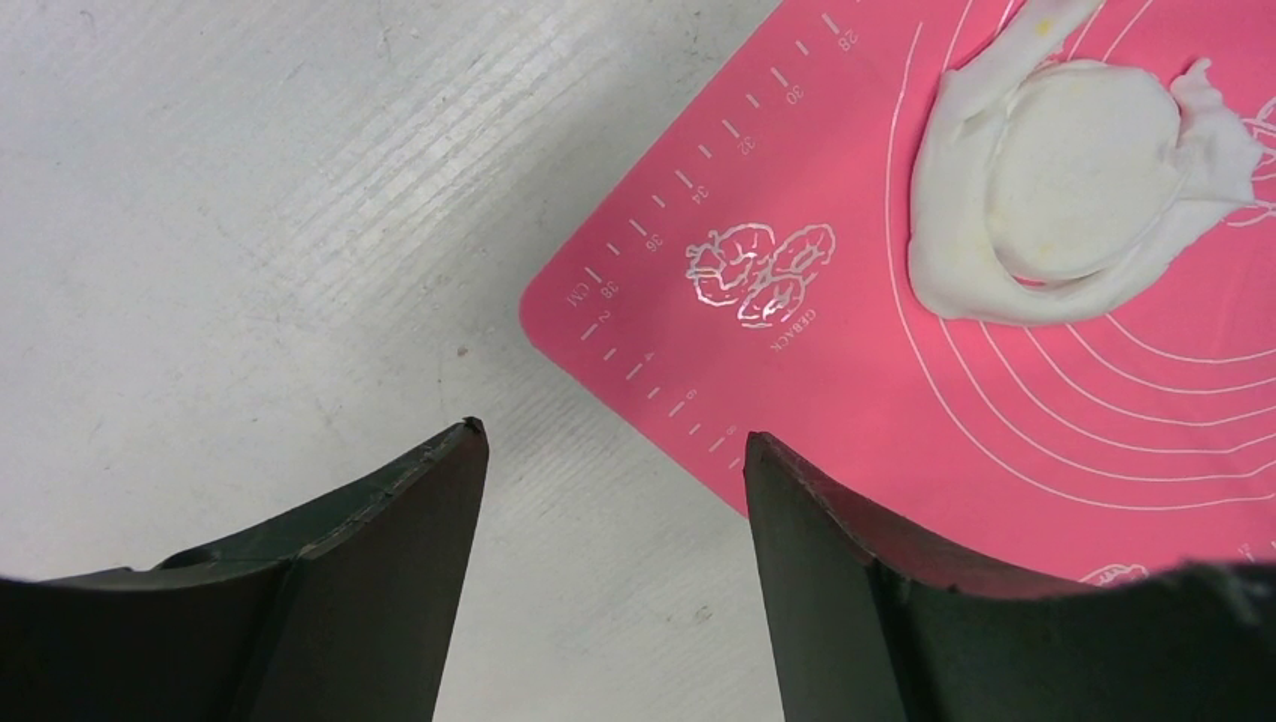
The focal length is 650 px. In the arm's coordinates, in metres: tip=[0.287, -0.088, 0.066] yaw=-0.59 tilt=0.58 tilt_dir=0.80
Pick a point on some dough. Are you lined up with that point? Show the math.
Dough: at (1082, 169)
Where the gripper would land: (598, 367)
Gap right in the image ~ 0.140 m
Gap up in the image ~ 0.060 m
Image right, in the arm's axes = (cos(yaw), sin(yaw)) = (cos(-0.59), sin(-0.59)) = (0.831, -0.556)
Image up, in the arm's axes = (-sin(yaw), cos(yaw)) = (0.556, 0.831)
Move = gap right * image right + gap up * image up = 0.140 * (0.831, -0.556) + 0.060 * (0.556, 0.831) = (0.150, -0.028) m
Goal = tip + move = (0.287, -0.088) + (0.150, -0.028) = (0.437, -0.116) m
Distance to move = sqrt(0.150**2 + (-0.028)**2) = 0.153 m
Lined up (within 0.02 m)? 0.153 >= 0.02, so no
